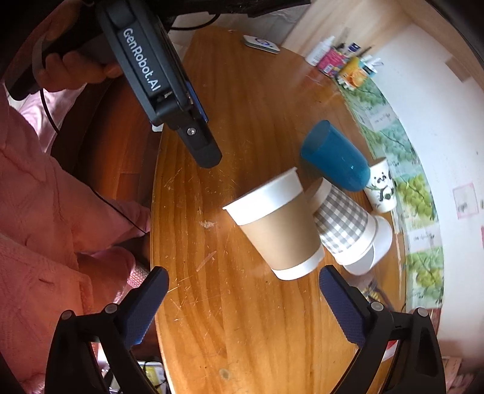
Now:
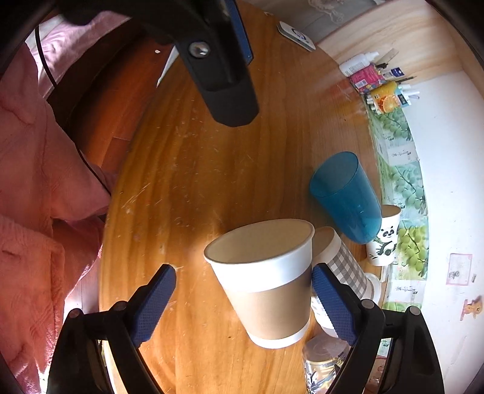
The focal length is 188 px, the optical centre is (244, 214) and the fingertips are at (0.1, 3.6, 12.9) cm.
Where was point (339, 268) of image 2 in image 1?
[334, 205]
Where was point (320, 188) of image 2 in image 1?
[306, 152]
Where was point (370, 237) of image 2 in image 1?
[364, 183]
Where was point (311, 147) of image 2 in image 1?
[295, 127]
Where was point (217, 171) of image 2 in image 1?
[228, 153]
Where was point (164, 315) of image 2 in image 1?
[206, 266]
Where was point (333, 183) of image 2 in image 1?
[314, 145]
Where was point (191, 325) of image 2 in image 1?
[232, 272]
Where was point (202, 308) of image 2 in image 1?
[238, 254]
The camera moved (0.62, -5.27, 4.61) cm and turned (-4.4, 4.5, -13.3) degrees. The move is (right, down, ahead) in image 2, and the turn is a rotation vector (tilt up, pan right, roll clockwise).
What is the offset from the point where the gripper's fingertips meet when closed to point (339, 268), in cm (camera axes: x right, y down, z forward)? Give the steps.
In image 1: (334, 205)
Lens distortion: too large to triangulate
Depth ≈ 13.3 cm
Right of the camera ≈ 7.6 cm
Down from the camera ≈ 4.4 cm
From the fingertips = (right, down, depth) − fingertips = (7.6, 4.4, 13.3) − (0.1, 3.6, 12.9) = (7.5, 0.8, 0.4) cm
Would closing now pinch that exact spot? no
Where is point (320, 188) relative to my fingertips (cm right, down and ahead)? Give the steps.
In image 1: (306, 152)
Lens distortion: too large to triangulate
Depth ≈ 18.1 cm
Right of the camera ≈ 7.8 cm
Down from the camera ≈ -2.6 cm
From the fingertips = (right, down, depth) − fingertips = (7.8, -2.6, 18.1) − (0.1, 3.6, 12.9) = (7.7, -6.2, 5.2) cm
Would closing now pinch that exact spot? no
